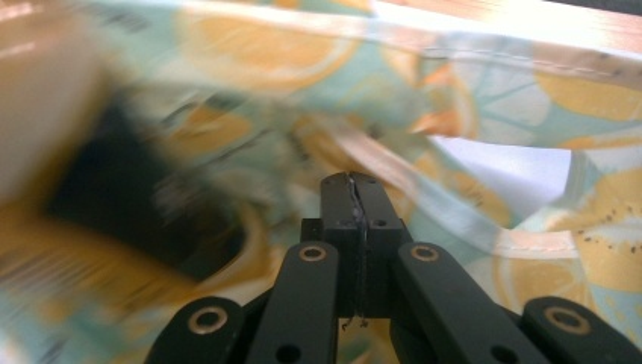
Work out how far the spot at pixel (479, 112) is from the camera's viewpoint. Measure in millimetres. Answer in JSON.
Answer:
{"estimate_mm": 96}
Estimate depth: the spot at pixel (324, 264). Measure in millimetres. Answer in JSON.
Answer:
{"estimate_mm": 67}
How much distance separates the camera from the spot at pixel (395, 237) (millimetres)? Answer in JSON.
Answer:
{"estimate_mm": 76}
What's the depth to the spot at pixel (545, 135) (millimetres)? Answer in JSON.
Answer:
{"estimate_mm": 95}
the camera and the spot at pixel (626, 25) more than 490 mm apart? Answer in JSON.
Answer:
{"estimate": false}
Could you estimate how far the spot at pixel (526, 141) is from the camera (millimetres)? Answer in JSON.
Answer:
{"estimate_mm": 95}
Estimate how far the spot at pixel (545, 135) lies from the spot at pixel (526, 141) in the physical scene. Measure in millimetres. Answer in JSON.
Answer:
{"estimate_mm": 6}
